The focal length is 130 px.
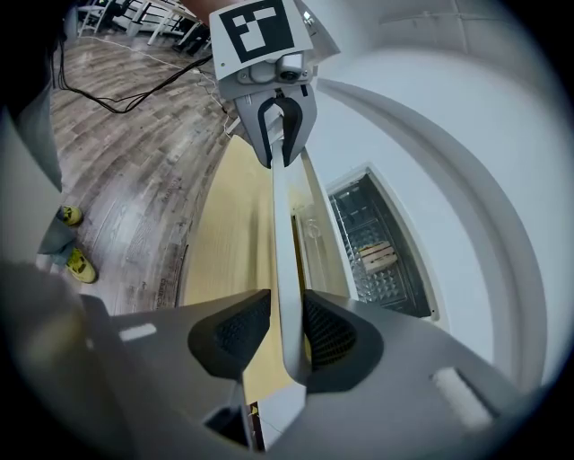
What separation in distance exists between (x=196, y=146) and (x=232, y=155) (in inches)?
48.09

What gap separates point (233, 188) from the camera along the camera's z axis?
0.271 meters

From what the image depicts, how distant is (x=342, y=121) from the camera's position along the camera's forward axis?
1.013m

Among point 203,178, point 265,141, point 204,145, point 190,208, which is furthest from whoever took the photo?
point 204,145

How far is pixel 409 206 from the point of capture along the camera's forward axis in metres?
0.492

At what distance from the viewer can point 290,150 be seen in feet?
0.573

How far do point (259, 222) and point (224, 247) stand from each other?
107mm

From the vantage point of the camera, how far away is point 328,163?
3.030ft

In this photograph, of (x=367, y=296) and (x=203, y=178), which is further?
(x=203, y=178)

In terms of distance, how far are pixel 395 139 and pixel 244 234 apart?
1.012 meters

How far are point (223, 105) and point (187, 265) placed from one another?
275.7 cm

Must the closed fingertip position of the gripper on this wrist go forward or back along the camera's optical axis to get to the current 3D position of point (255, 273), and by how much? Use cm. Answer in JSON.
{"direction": "forward", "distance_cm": 12.2}

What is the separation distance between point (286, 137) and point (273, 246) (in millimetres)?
214

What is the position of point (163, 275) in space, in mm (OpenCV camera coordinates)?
(-691, 279, 580)

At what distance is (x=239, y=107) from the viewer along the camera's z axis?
0.404 feet

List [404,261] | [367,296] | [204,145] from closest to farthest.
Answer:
[404,261], [367,296], [204,145]

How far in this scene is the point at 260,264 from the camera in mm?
246

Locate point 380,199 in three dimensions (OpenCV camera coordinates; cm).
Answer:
(20.7, -5.9, 26.3)

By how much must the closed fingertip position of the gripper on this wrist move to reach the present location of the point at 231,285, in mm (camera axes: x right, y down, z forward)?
(-75, 36, 78)

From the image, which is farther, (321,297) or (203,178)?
(203,178)

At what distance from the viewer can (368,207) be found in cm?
40.2

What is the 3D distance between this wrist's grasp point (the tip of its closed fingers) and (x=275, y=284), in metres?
0.162

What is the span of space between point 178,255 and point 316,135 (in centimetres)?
152.0

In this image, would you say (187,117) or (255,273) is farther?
(187,117)

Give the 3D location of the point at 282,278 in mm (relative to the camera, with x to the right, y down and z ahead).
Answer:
(-4, 45, 111)

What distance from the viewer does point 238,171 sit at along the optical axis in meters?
0.305

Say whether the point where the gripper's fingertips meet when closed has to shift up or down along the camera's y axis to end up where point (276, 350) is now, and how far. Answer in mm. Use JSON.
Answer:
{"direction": "down", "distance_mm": 164}
